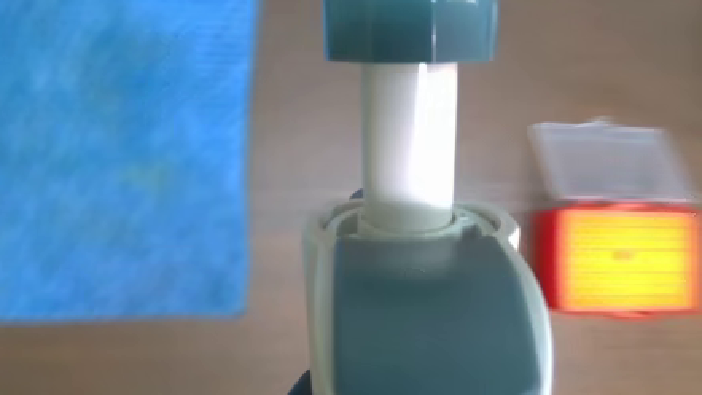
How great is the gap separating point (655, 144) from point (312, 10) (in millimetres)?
335

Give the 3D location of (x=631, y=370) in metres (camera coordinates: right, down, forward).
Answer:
(0.253, 0.156, 0.444)

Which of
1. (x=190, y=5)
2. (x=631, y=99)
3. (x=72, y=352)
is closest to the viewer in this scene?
(x=72, y=352)

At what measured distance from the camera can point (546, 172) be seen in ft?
1.475

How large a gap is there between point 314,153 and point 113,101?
16.2 centimetres

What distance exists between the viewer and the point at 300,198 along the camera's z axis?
1.417 feet

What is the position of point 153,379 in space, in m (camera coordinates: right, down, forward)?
(-0.153, 0.142, 0.409)

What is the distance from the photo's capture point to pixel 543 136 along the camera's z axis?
45.2 cm

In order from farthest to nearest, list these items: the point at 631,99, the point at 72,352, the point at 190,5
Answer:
the point at 631,99 > the point at 190,5 > the point at 72,352

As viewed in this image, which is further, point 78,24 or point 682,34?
point 682,34

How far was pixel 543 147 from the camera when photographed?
45.0cm

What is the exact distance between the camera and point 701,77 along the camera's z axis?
1.557ft

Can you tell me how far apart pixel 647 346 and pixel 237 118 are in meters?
0.413

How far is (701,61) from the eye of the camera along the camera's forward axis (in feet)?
1.562

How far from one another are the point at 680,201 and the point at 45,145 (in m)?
0.549

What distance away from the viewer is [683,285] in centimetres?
39.3

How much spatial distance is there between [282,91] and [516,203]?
0.224 meters

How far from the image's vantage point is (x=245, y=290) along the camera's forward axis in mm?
421

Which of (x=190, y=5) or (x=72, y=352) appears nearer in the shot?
(x=72, y=352)

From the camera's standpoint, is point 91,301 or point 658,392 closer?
point 91,301

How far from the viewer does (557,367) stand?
43.7cm

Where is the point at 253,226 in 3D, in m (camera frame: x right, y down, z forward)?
(-0.078, 0.024, 0.427)

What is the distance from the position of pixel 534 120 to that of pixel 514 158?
0.131 ft
